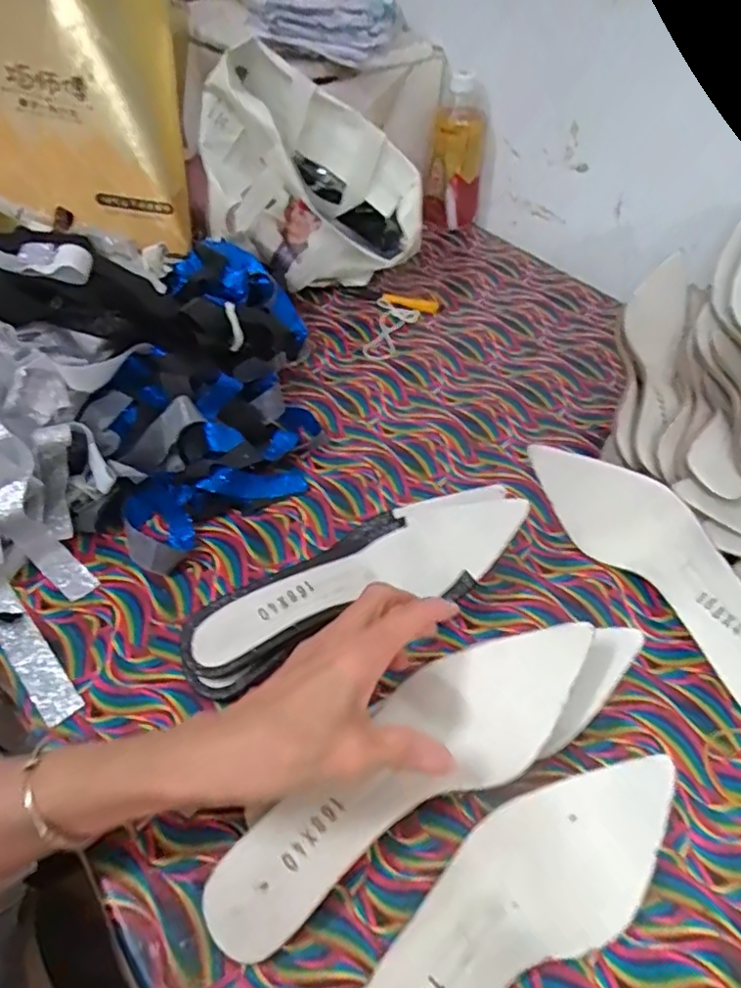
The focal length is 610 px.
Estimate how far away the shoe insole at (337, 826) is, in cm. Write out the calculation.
Endpoints: (204, 915), (593, 632)
Physical size ≈ 27.7 cm
Size in the image = √((593 − 204)² + (915 − 632)²) = 481 px
Distance = focal length × physical size ÷ size in the image = 610 × 27.7 ÷ 481 = 35.1 cm
